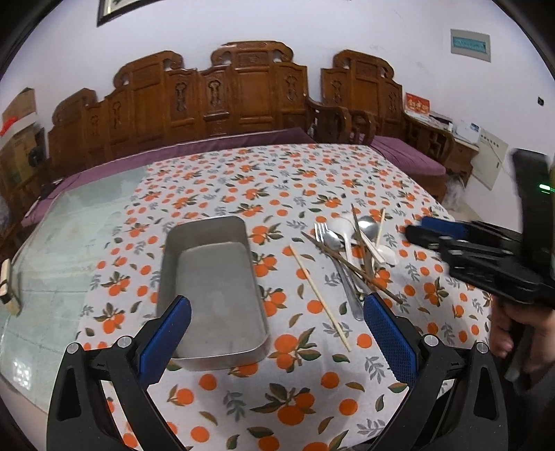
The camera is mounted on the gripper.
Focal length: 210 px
Q1. When you look at this picture and think about how far things are from the camera, which would you say is nearer, the empty metal tray seen at (215, 288) or the orange-print tablecloth seen at (242, 180)?
A1. empty metal tray

Q2. Judging by depth only, is the surface at (198, 256) nearer to the viewer than the surface at (130, 158)? (Y/N)
A2. Y

Q3. For the log: distance between the empty metal tray seen at (215, 288) and the orange-print tablecloth seen at (242, 180)? Measure in centimetres. Round it. Number only.
A3. 31

